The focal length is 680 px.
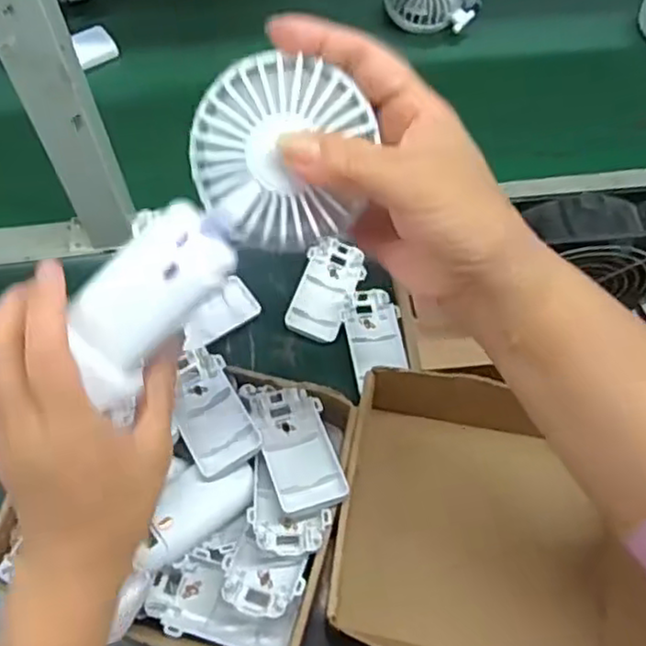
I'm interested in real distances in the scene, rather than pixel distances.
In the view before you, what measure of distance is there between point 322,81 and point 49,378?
17.7cm

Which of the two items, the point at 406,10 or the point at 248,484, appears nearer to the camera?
the point at 248,484

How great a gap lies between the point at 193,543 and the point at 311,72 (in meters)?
0.296

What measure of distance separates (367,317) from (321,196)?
0.286 metres

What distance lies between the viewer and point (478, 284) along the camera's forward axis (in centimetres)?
30.6

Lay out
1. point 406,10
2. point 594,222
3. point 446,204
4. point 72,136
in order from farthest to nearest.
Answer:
point 406,10, point 72,136, point 594,222, point 446,204

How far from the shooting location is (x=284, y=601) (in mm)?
412

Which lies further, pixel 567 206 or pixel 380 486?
pixel 380 486

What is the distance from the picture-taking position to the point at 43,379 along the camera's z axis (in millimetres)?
302

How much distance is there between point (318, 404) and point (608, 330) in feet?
0.735

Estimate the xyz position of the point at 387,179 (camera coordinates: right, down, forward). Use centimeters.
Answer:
(2.7, -6.1, 28.8)

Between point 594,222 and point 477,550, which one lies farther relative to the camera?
point 477,550

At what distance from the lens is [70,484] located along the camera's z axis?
313 mm

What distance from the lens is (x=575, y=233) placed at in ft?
1.400

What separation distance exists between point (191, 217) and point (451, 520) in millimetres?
321

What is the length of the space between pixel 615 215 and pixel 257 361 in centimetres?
29.7

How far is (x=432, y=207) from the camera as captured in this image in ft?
0.961

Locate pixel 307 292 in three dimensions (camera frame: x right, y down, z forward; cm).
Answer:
(-1.3, -2.6, 58.5)

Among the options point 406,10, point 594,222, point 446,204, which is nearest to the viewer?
point 446,204

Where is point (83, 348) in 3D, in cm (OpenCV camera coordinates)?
(-11.3, 1.2, 32.0)

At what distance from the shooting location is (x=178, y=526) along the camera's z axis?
43.1cm

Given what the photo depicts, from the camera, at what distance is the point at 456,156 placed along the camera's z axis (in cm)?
30.0

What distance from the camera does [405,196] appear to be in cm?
29.1
